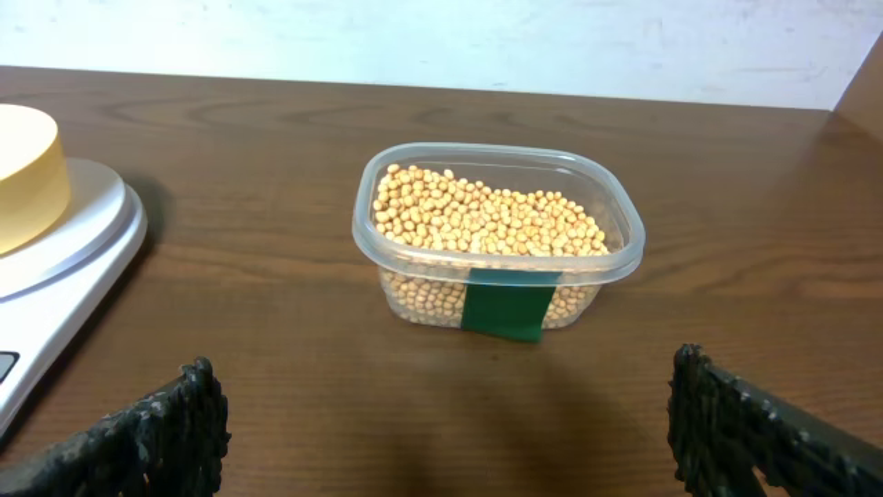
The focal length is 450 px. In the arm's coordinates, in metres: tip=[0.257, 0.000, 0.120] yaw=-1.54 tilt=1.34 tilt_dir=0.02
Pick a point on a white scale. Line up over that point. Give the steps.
White scale: pixel (60, 274)
Spot straight below the gripper: below the picture
Error right in the picture ≈ -0.210 m
Error up in the picture ≈ 0.134 m
Picture right, in the arm's axes = (cos(yaw), sin(yaw)) = (cos(-1.54), sin(-1.54)) = (0.031, -1.000)
Picture up, in the arm's axes = (-sin(yaw), cos(yaw)) = (1.000, 0.031)
Move = error right × picture right + error up × picture up = -0.210 × (0.031, -1.000) + 0.134 × (1.000, 0.031) = (0.127, 0.214) m
New position = tip + move = (0.257, 0.000) + (0.127, 0.214) = (0.384, 0.214) m
Length of the move = √(0.127² + 0.214²) = 0.249 m
Lined up before moving (within 0.02 m)? 0.249 ≥ 0.02, so no
